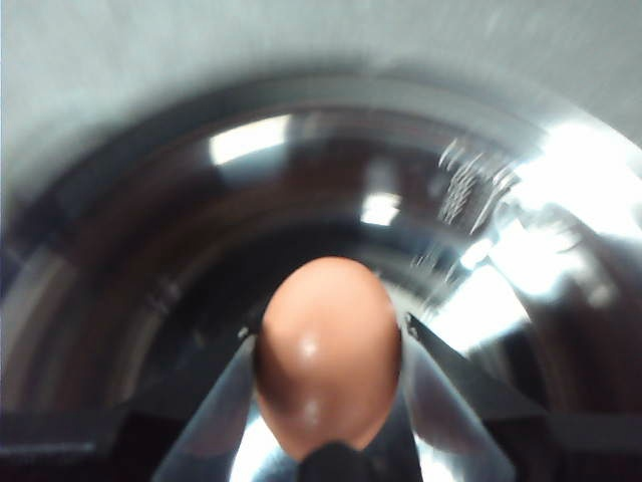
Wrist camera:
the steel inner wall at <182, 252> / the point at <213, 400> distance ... 0.130 meters
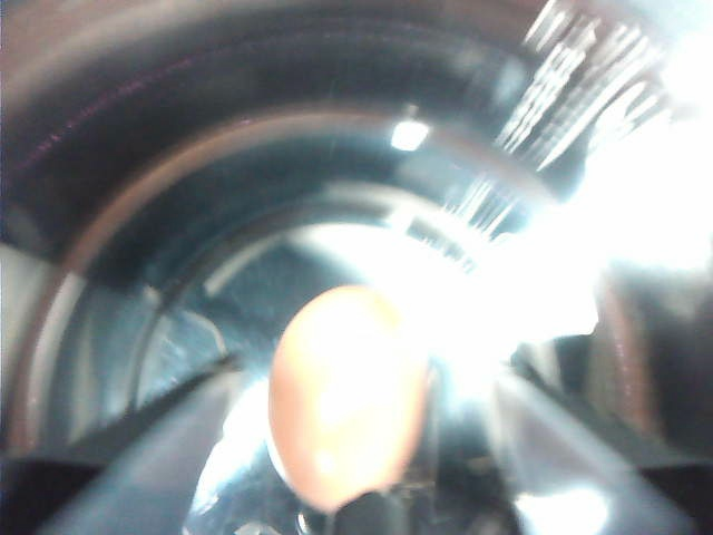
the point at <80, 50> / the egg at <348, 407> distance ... 0.128 meters
